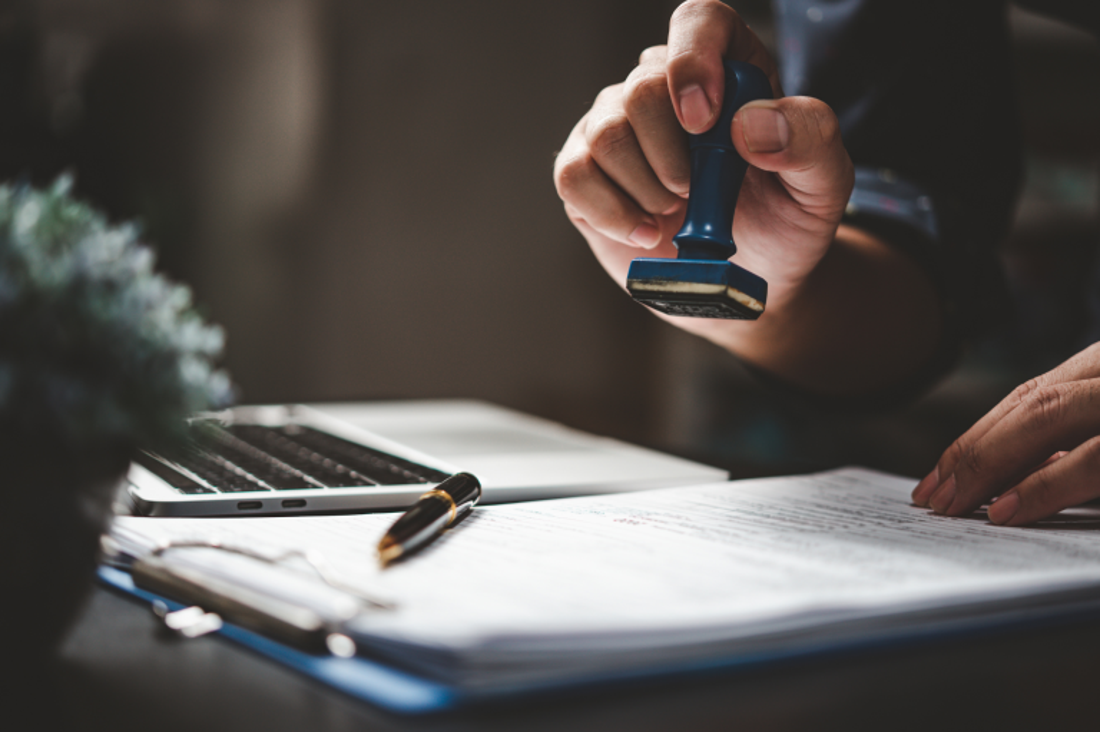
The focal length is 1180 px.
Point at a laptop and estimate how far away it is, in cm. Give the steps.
Location: (387, 460)
Edge pixels: (133, 464), (726, 473)
Size in the image = sqrt((726 - 133)**2 + (473 - 464)**2) = 593 px
Physical size ~ 28.9 cm
Depth = focal length * physical size / size in the image = 1180 * 28.9 / 593 = 57.5 cm
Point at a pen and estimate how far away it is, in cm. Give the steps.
Location: (430, 516)
Edge pixels: (378, 557), (476, 479)
Size in the image = sqrt((476 - 378)**2 + (557 - 479)**2) = 125 px
Physical size ~ 4.5 cm
Depth = focal length * physical size / size in the image = 1180 * 4.5 / 125 = 42.5 cm
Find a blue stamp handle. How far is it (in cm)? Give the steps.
Location: (718, 171)
Edge pixels: (698, 258), (745, 63)
Size in the image = sqrt((745 - 698)**2 + (258 - 63)**2) = 201 px
Physical size ~ 8.3 cm
Depth = focal length * physical size / size in the image = 1180 * 8.3 / 201 = 48.7 cm
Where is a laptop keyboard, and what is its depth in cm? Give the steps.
Location: (278, 460)
Edge pixels: (138, 457), (444, 474)
Size in the image = sqrt((444 - 138)**2 + (474 - 457)**2) = 306 px
Physical size ~ 14.1 cm
Depth = focal length * physical size / size in the image = 1180 * 14.1 / 306 = 54.4 cm
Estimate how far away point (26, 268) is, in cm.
33.0
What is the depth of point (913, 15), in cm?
77.1
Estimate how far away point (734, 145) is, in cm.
48.9
